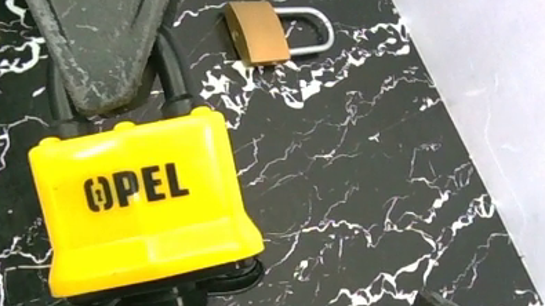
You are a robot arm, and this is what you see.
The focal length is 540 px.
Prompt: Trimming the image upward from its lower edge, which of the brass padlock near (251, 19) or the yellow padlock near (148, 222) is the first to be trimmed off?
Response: the yellow padlock

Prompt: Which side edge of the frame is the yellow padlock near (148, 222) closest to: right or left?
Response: left

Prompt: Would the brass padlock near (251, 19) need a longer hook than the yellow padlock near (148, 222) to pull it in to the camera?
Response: yes

